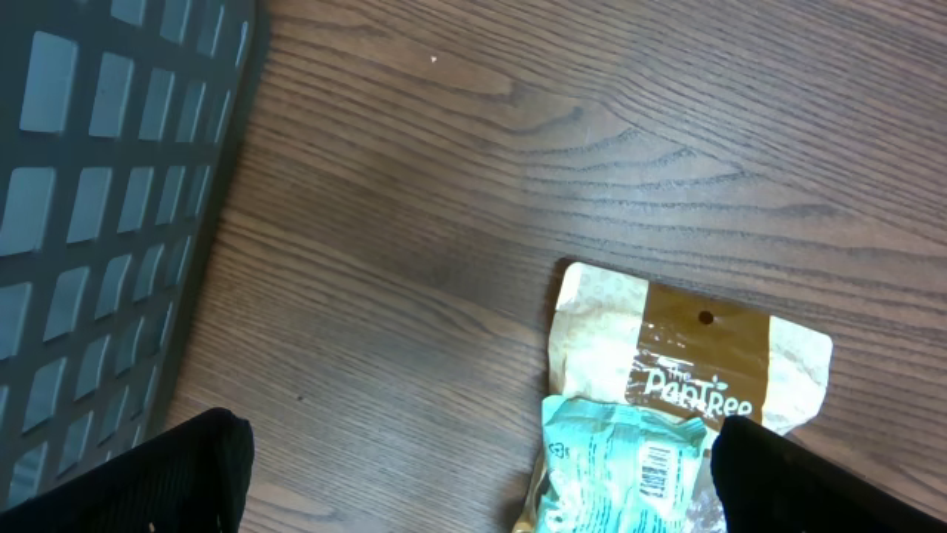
Operator: From the viewpoint of someone looking out from the camera, is the snack pouch at x=668, y=400 on their right or left?
Robot: right
Operator: In a left-to-right scan of the image, is the snack pouch at x=668, y=400 met after or before the midpoint?
Robot: after
Operator: After a horizontal flip (left swapped with right), which half of the image would the part of the grey basket at x=102, y=193 be in, right or left?
Robot: right
